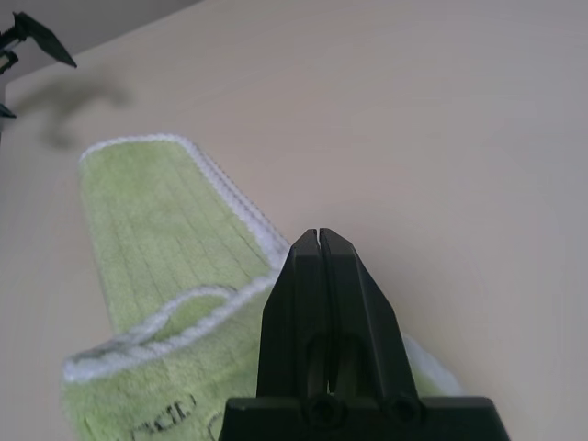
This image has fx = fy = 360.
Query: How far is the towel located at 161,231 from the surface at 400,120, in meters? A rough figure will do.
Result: approx 0.19 m
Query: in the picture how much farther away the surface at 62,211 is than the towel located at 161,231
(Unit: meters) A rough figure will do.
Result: The gap is 0.06 m.
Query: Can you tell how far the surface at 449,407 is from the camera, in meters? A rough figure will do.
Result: Depth: 0.06 m.
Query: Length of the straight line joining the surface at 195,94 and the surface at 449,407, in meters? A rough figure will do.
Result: Close to 0.38 m.
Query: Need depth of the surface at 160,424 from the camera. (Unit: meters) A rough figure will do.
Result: The depth is 0.15 m.
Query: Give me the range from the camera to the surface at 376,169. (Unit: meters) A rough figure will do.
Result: The surface at 376,169 sits about 0.25 m away.
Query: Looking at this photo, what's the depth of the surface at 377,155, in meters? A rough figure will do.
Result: The depth is 0.26 m.
